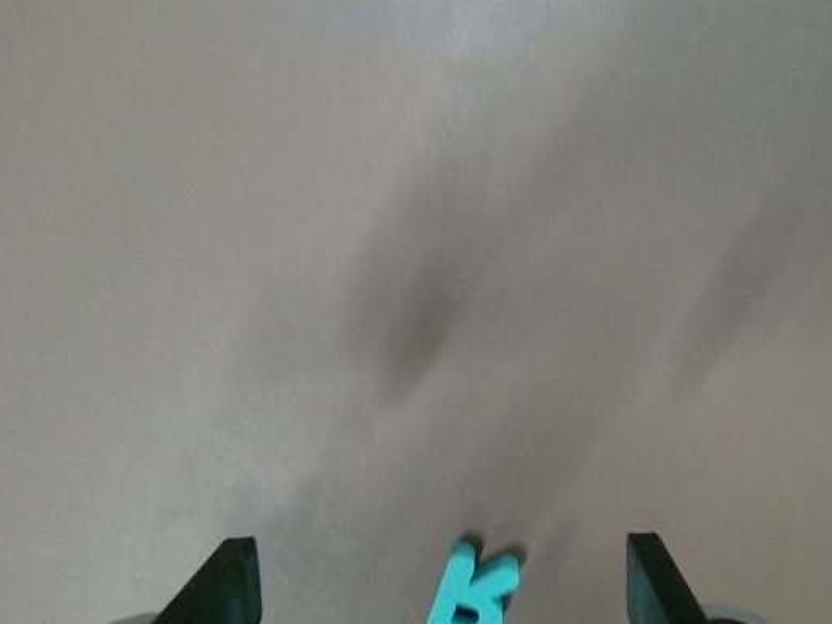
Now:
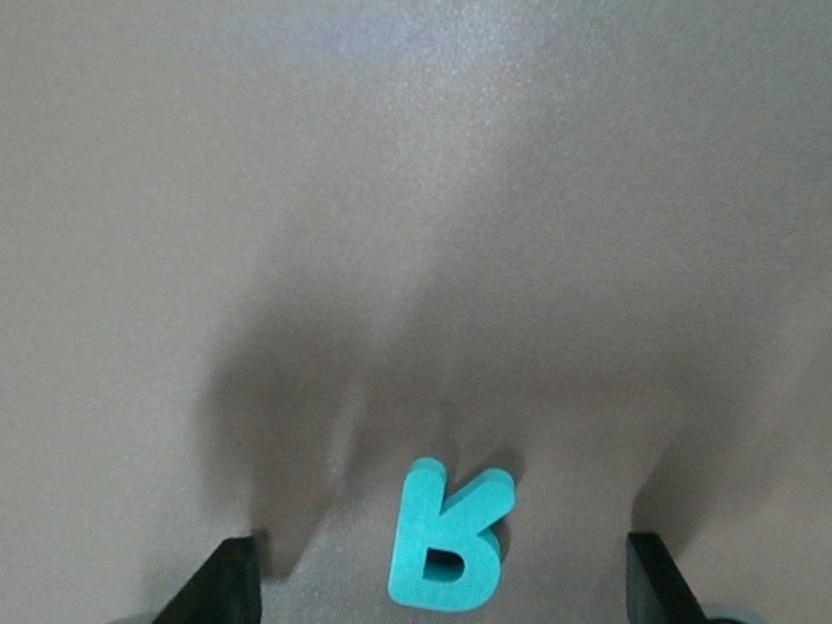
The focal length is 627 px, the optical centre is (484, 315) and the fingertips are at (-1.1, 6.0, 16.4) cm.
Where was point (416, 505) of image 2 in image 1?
[452, 577]
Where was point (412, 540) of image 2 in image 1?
[447, 600]
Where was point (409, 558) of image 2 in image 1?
[443, 611]
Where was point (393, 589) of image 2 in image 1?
out of view
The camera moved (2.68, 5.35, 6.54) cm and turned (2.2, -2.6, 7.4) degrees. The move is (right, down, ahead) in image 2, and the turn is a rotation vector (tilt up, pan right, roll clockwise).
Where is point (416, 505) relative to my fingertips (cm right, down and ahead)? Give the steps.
Match in image 1: (452, 577)
Lens distortion: small
Without the rotation = (452, 577) rotated by (-2.2, 2.6, -7.4) degrees = (516, 606)
Disparity in y = 606 - 505 = 101 px
Pixels from centre = 606 - 315 = 291 px
Depth = (focal length × move down - pixels from centre × move ahead) / disparity = (627 × 5.35 - 291 × 6.54) / 101 = (3354.45 - 1903.14) / 101 = 1451.31 / 101 = 14.4 cm
Right of the camera = (x - centre x) × depth / focal length = (416 - 484) × 14.4 / 627 = -1.6 cm
Down from the camera = (y - centre y) × depth / focal length = (505 - 315) × 14.4 / 627 = 4.4 cm
Offset = (right, down, depth) - fingertips = (-1.6, 4.4, 14.4) - (-1.1, 6.0, 16.4) = (-0.5, -1.6, -2.0) cm
Between the fingers? no
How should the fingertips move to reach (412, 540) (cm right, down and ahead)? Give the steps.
Match in image 1: (447, 600)
Lens distortion: small
Without the rotation = (447, 600) rotated by (-2.2, 2.6, -7.4) degrees = (514, 630)
Disparity in x = 514 - 412 = 102 px
Pixels from centre = 514 - 484 = 30 px
Depth = (focal length × move right - pixels from centre × move ahead) / disparity = (627 × 2.68 - 30 × 6.54) / 102 = (1680.36 - 196.2) / 102 = 1484.16 / 102 = 14.6 cm
Right of the camera = (x - centre x) × depth / focal length = (412 - 484) × 14.6 / 627 = -1.7 cm
Down from the camera = (y - centre y) × depth / focal length = (540 - 315) × 14.6 / 627 = 5.2 cm
Offset = (right, down, depth) - fingertips = (-1.7, 5.2, 14.6) - (-1.1, 6.0, 16.4) = (-0.6, -0.8, -1.8) cm
Between the fingers? yes
